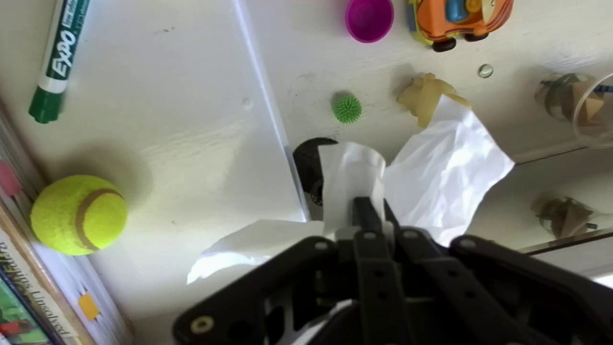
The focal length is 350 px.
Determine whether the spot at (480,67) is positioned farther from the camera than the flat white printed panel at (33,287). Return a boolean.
true

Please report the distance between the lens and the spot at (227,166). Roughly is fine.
The camera sees the spot at (227,166) at a depth of 31 cm.

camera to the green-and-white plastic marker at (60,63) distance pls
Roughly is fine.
Seen from the camera, the green-and-white plastic marker at (60,63) lies at a depth of 25 cm.

